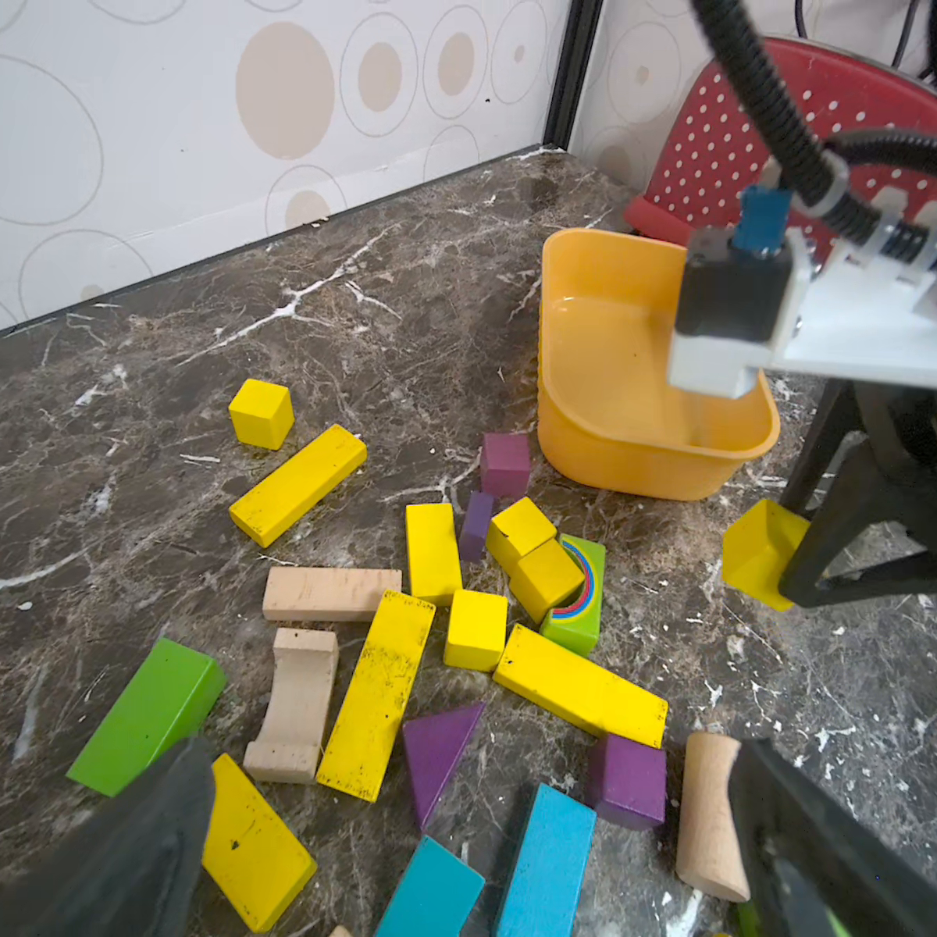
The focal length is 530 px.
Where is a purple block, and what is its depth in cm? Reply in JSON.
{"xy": [626, 769], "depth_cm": 24.6}
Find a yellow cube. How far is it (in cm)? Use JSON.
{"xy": [261, 411], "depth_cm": 34.7}
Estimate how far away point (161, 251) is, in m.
0.49
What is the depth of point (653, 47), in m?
0.67
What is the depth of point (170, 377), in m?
0.39
